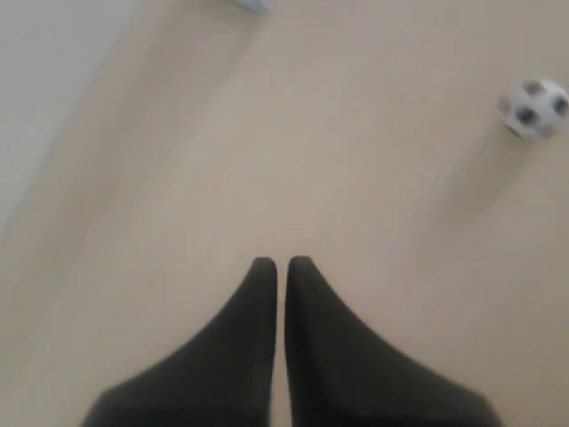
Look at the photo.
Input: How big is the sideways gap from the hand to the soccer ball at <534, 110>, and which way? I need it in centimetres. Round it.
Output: right 14 cm
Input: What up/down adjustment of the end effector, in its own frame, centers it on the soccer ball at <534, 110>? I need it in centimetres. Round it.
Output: up 3 cm
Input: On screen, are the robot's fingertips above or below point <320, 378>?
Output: above
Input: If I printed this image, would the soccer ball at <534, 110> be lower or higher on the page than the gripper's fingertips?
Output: higher
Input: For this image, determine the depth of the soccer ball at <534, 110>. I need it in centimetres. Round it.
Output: approx. 24 cm
